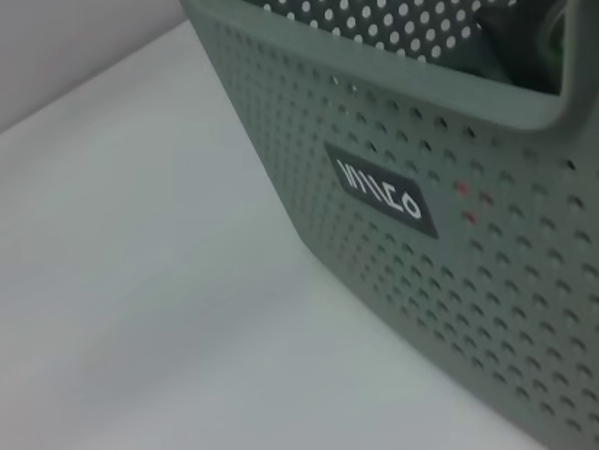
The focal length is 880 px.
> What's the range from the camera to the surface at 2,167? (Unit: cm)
It's roughly 67.9cm from the lens.
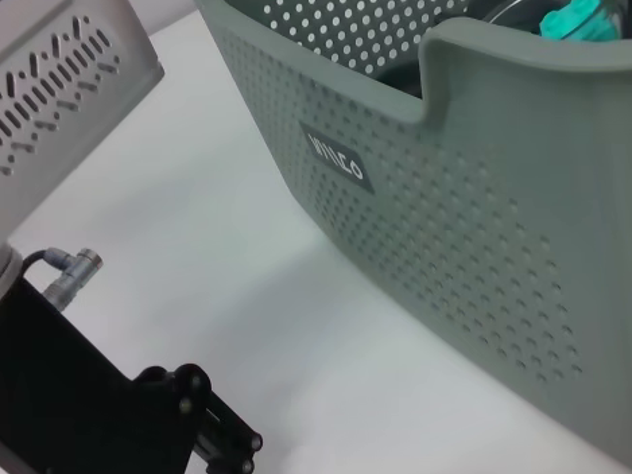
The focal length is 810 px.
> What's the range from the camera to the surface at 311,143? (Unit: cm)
It's roughly 37.3cm from the lens.
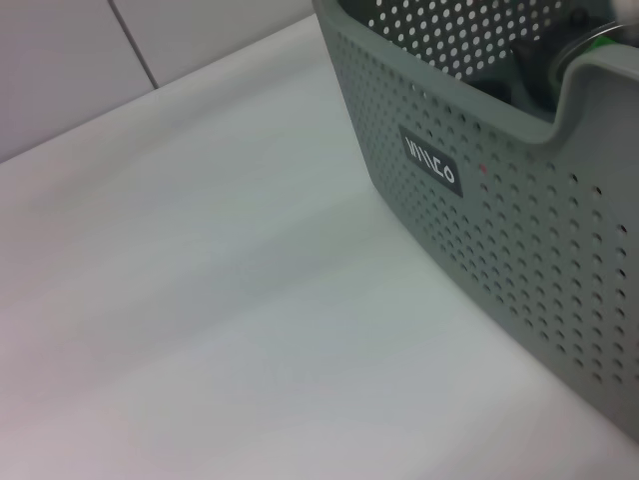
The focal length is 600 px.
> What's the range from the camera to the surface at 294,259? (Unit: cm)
It's roughly 44.0cm from the lens.
